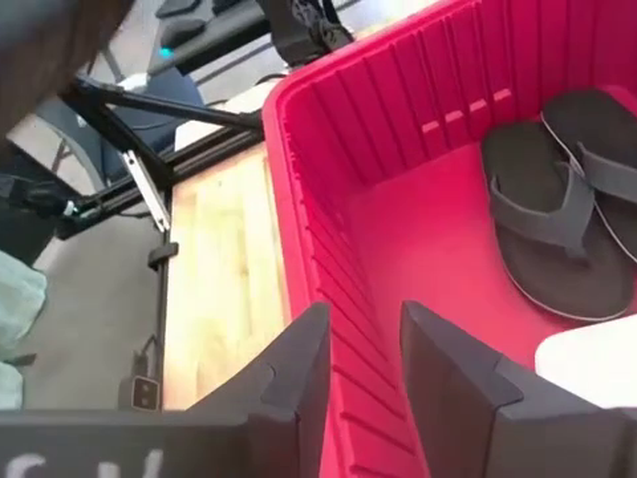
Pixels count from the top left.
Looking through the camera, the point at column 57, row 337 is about 2235 millimetres away.
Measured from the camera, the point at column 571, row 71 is 529 millimetres away.
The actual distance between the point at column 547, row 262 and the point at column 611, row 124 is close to 194 millimetres.
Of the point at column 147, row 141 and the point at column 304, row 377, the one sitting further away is the point at column 147, row 141.
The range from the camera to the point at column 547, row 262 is 439 millimetres.
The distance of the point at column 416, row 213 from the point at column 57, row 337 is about 2294 millimetres.
